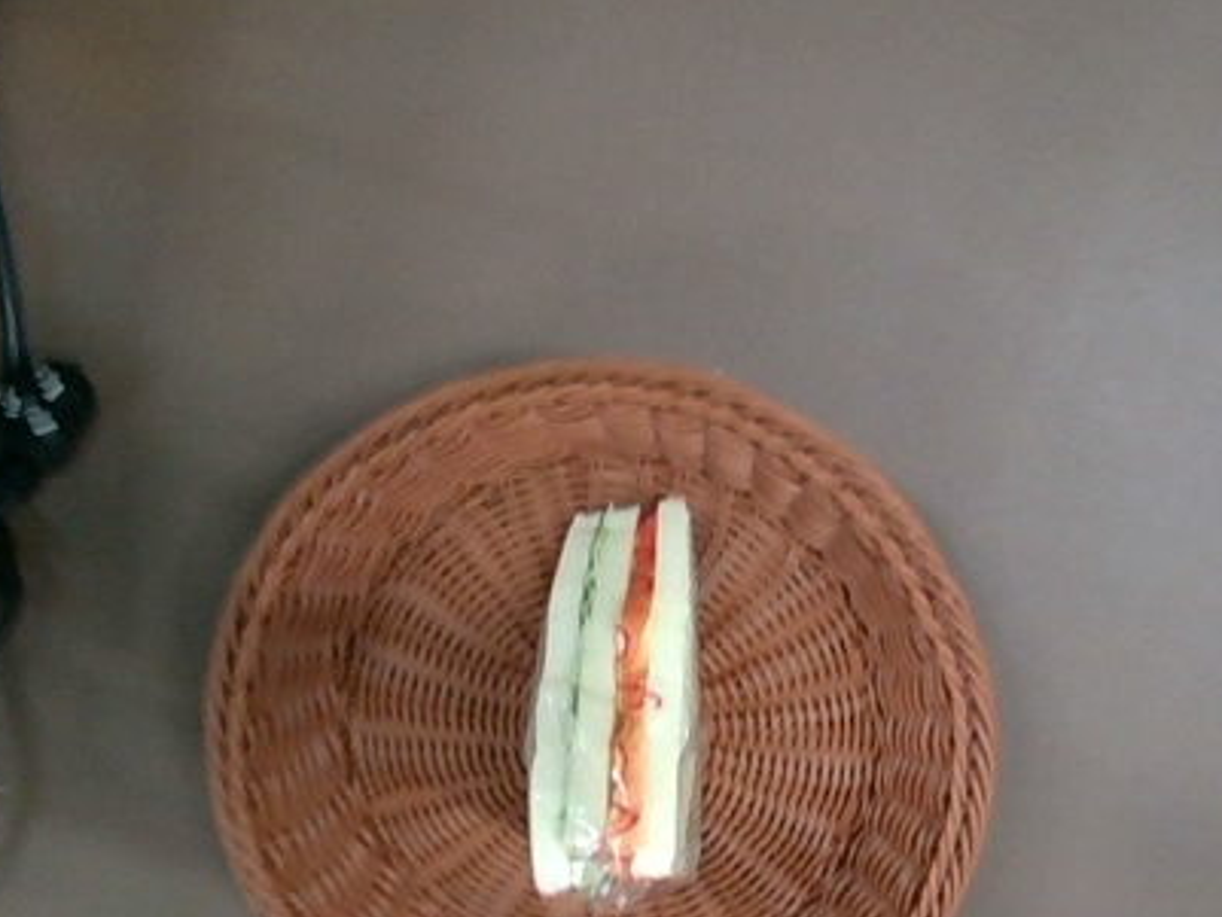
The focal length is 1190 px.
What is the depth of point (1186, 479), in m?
0.472
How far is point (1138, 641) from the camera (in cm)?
48.5
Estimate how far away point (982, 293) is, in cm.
45.9
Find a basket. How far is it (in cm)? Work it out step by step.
Position in the image: (370, 875)
Edges: (208, 738), (994, 738)
Apparent span = 994 - 208 = 786 px
Actual span ≈ 29.3 cm
Depth = focal length · actual span / apparent span = 1190 · 29.3 / 786 = 44.4 cm
